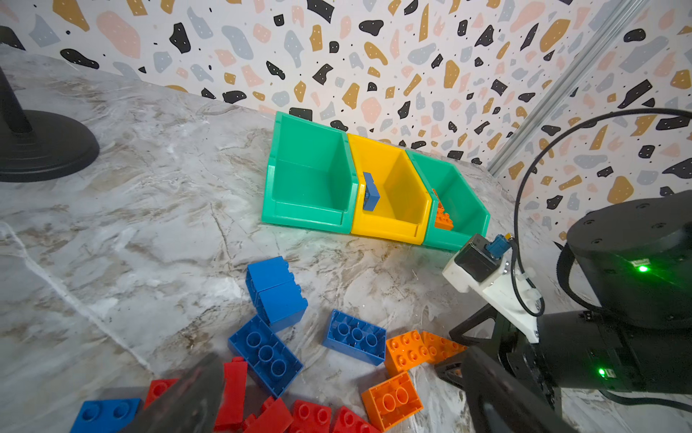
The lateral offset of the blue brick at (104, 415) from the gripper fingertips is 15 centimetres left.
The gripper, to aim squarely at the blue brick at (104, 415), must move in the image down.
The estimated depth of the yellow container at (397, 205) from the camera is 44 centimetres.
The alignment correction needed for the orange lego at (390, 400) in the gripper's own frame is 4 centimetres right and 15 centimetres down.
